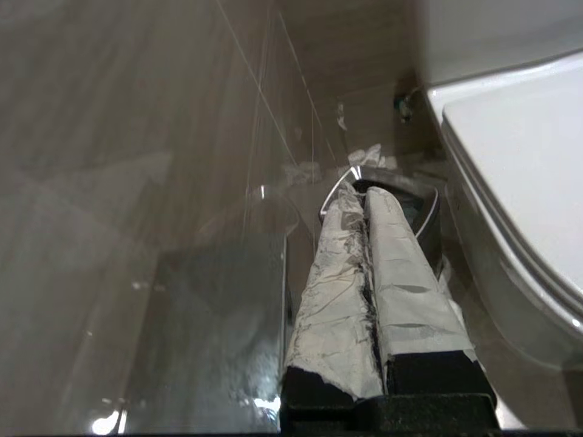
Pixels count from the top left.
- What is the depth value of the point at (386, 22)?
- The distance from the camera to the point at (386, 22) is 90.4cm.
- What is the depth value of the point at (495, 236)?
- The distance from the camera to the point at (495, 236) is 53.6cm.
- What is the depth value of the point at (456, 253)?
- The distance from the camera to the point at (456, 253) is 99.9cm.
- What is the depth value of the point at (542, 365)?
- The distance from the camera to the point at (542, 365) is 77.0cm.
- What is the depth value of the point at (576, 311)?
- The distance from the camera to the point at (576, 311) is 44.2cm.
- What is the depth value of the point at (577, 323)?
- The distance from the camera to the point at (577, 323) is 43.7cm.
